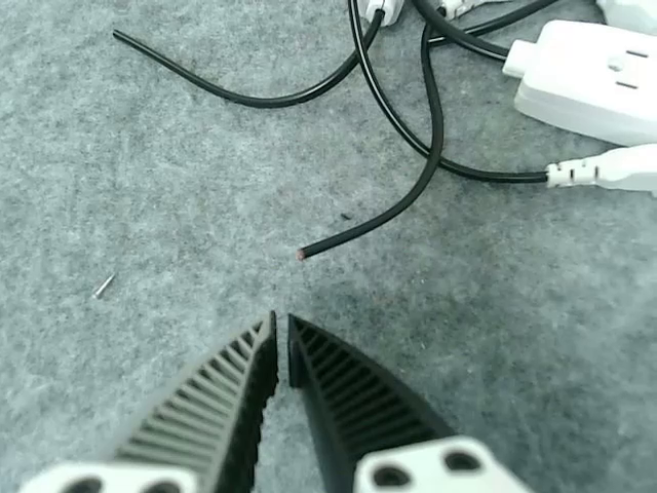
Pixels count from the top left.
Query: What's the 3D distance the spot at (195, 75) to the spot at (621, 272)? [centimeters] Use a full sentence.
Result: Measured point to point, the spot at (195, 75) and the spot at (621, 272) are 16.5 cm apart.
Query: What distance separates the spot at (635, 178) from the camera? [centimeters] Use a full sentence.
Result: From where the picture was taken, the spot at (635, 178) is about 14.3 cm away.
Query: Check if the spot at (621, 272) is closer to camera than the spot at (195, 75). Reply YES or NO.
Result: YES.
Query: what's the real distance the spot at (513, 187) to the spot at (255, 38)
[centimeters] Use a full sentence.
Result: Measured point to point, the spot at (513, 187) and the spot at (255, 38) are 11.4 cm apart.
